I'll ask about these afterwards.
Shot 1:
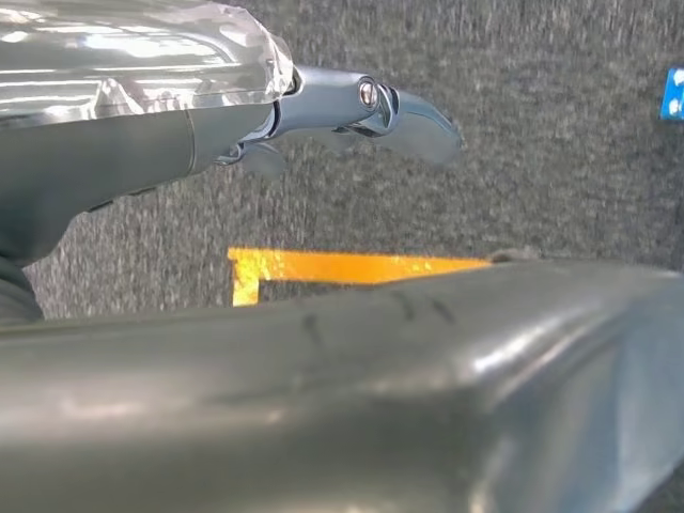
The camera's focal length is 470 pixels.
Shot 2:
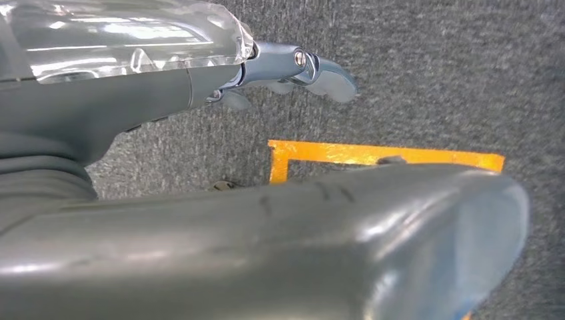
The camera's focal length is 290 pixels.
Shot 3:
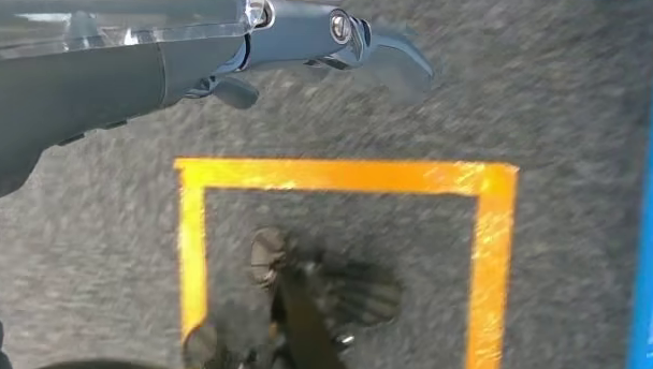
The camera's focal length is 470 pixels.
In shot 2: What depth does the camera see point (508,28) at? 25.8 cm.
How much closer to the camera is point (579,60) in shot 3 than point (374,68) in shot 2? 3.9 cm.
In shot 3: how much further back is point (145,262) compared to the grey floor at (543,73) 7.4 cm.
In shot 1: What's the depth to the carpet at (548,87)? 26.8 cm.
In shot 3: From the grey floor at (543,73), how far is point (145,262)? 27.0 cm.
